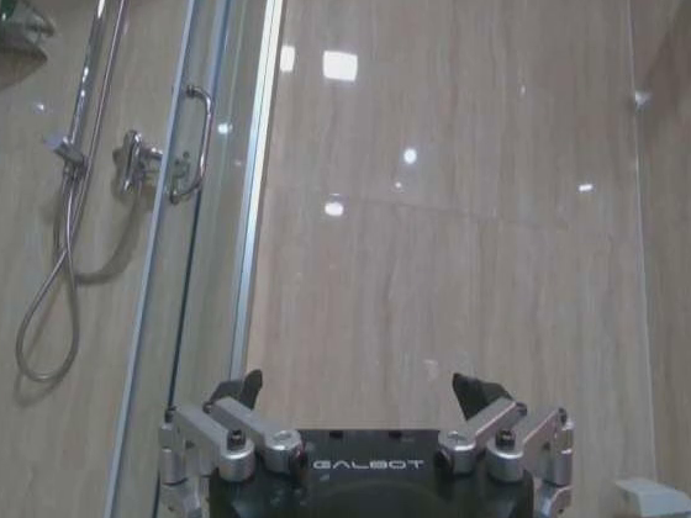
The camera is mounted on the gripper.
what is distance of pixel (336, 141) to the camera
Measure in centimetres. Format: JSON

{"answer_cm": 75.0}

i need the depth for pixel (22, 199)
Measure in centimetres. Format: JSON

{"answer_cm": 67.0}

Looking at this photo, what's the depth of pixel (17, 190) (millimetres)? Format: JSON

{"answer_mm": 672}

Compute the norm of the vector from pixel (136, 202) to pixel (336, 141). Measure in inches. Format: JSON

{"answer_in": 14.0}

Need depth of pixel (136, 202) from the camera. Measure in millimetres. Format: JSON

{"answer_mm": 671}

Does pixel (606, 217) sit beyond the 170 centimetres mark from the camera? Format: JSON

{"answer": false}

